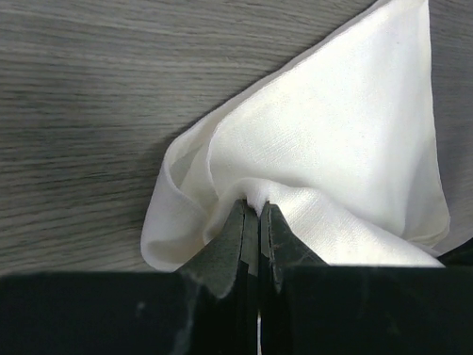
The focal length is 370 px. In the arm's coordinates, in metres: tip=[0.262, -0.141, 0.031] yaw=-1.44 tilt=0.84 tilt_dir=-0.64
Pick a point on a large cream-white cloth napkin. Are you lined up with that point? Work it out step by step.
Large cream-white cloth napkin: pixel (328, 140)
Where the gripper would land if lowered straight down: (229, 193)
Gap right in the picture ≈ 0.061 m
Gap up in the picture ≈ 0.015 m
Picture right, in the arm's axes = (cos(yaw), sin(yaw)) = (cos(-1.44), sin(-1.44)) = (0.130, -0.991)
Picture up, in the arm's axes = (-sin(yaw), cos(yaw)) = (0.991, 0.130)
Move = gap right · picture right + gap up · picture up = 0.061 · (0.130, -0.991) + 0.015 · (0.991, 0.130) = (0.023, -0.059) m
Goal = tip + move = (0.262, -0.141) + (0.023, -0.059) = (0.285, -0.200) m
Length of the move = √(0.023² + (-0.059)²) = 0.063 m
Lined up (within 0.02 m)? 0.063 ≥ 0.02, so no
